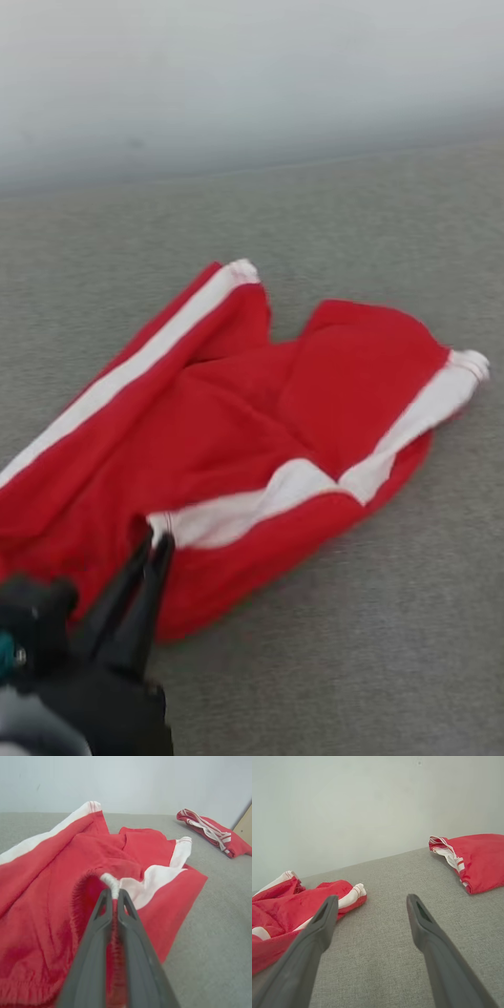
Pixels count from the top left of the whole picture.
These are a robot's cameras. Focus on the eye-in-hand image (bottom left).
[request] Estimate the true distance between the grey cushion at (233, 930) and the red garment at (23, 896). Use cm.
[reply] roughly 24.6 cm
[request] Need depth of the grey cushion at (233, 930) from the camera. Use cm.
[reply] roughly 22.7 cm
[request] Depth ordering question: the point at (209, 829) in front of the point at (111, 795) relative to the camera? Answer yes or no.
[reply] yes
